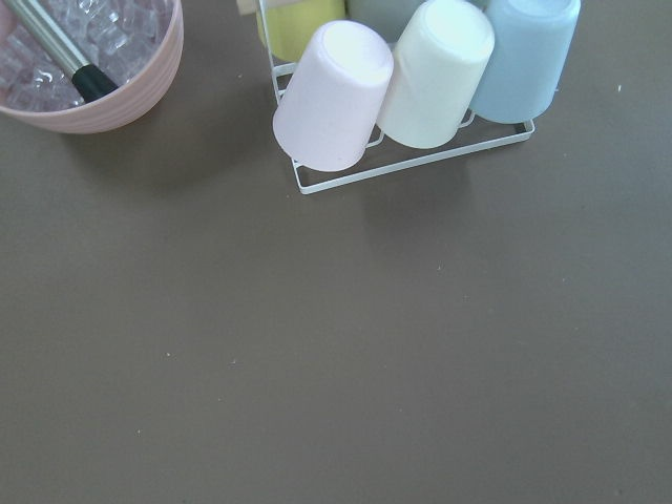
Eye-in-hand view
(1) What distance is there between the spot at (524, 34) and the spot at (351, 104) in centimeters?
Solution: Around 12.2 cm.
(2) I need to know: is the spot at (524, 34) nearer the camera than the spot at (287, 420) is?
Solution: Yes.
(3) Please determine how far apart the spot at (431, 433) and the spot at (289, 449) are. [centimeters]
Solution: Around 11.7 cm.
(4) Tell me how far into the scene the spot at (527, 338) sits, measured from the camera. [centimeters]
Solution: Around 41.9 cm.
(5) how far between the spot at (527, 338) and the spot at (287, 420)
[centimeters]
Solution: Around 21.6 cm.
